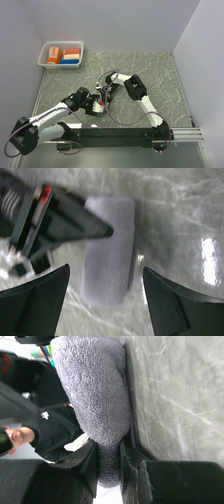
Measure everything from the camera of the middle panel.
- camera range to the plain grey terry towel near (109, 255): 16.9 cm
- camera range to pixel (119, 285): 17.4 cm
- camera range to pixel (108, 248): 16.8 cm
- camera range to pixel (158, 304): 9.9 cm
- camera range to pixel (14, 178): 17.6 cm
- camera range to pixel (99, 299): 17.1 cm
